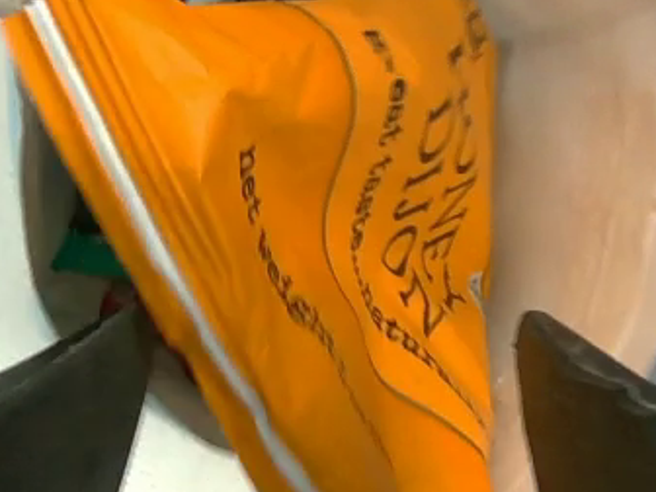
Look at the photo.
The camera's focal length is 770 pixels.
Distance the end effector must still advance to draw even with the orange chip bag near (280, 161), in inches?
0.9 inches.

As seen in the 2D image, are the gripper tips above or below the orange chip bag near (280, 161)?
Below.

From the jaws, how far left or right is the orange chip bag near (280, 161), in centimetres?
1.0 centimetres to the left.

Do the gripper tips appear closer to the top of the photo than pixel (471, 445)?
Yes.

